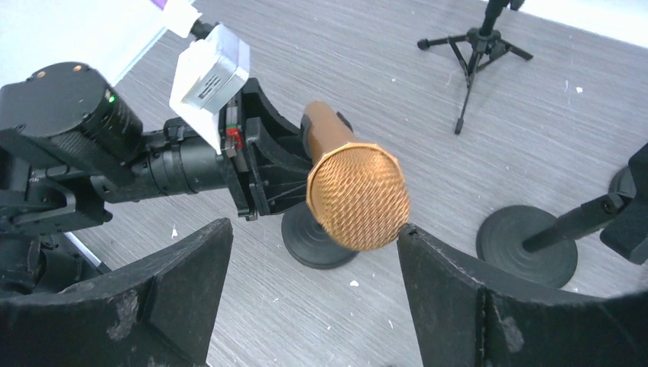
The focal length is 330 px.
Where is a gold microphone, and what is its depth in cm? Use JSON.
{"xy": [356, 189], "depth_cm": 14.4}
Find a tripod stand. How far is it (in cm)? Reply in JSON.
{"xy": [484, 40], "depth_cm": 41.9}
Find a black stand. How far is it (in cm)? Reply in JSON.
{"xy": [311, 246], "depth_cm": 43.2}
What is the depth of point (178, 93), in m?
0.195
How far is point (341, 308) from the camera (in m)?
0.419
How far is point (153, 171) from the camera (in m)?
0.251
